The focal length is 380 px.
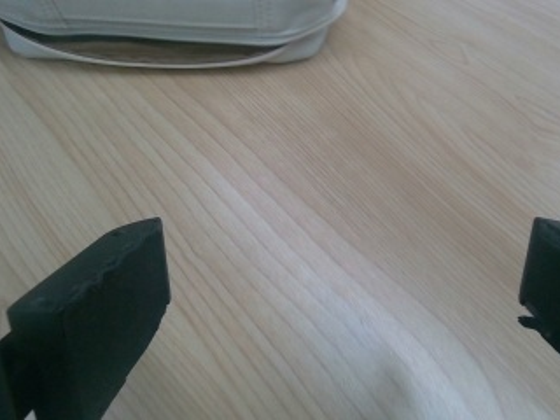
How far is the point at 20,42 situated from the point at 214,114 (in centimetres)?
13.1

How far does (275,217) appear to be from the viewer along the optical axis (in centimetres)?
18.8

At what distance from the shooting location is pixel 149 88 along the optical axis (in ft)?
0.779

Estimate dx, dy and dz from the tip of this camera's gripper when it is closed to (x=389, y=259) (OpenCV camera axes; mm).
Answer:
(33, 17, 62)

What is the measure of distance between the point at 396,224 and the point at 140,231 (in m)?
0.131

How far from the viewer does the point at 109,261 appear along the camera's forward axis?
0.236ft

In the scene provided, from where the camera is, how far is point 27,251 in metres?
0.185

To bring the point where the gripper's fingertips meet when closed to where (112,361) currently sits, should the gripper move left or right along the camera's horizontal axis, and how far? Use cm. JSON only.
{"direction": "left", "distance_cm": 4.8}

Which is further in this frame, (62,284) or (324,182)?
(324,182)

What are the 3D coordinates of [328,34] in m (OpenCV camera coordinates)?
(0.034, -0.121, 0.259)

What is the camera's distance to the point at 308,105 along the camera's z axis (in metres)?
0.225

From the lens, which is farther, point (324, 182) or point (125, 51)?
point (125, 51)

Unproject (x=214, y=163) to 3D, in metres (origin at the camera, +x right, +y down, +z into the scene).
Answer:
(-0.034, -0.025, 0.206)

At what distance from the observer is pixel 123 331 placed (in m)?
0.075

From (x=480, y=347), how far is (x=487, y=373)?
0.010 metres

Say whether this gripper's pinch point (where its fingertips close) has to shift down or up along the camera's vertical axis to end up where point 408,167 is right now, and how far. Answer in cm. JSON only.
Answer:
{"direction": "up", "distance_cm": 2.9}

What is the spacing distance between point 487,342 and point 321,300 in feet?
0.236

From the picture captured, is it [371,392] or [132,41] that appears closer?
[371,392]

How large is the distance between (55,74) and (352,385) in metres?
0.249

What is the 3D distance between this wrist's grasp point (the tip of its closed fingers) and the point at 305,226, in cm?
7.3

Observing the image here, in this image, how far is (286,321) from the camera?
16.2 centimetres

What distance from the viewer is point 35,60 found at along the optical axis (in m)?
0.255

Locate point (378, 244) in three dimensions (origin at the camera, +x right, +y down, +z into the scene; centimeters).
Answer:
(4.7, 1.6, 17.7)

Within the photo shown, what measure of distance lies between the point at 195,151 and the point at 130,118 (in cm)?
4.7

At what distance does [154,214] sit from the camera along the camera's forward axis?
192 millimetres

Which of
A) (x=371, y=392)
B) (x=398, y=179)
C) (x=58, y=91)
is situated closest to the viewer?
(x=371, y=392)

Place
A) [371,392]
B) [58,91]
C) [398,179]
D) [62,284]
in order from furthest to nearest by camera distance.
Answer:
[58,91]
[398,179]
[371,392]
[62,284]
